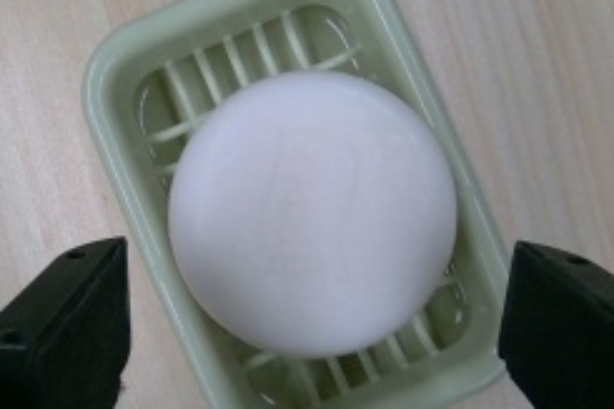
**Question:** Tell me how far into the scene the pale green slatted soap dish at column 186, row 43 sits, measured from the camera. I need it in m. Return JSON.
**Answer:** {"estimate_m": 0.145}

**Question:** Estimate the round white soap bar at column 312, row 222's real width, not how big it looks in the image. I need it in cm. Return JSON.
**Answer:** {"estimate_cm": 6.1}

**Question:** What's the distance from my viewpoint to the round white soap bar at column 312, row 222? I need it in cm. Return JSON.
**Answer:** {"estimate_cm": 11.5}

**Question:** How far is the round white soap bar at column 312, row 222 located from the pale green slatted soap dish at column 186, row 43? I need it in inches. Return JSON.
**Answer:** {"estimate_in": 2.5}

